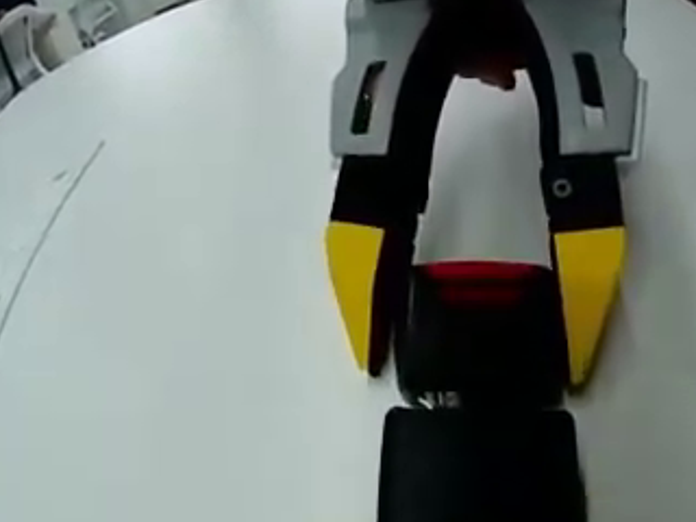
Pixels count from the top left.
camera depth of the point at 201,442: 153 mm.
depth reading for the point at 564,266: 116 mm.
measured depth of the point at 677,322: 135 mm.
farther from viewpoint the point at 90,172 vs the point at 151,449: The point at 90,172.
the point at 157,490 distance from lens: 145 mm.
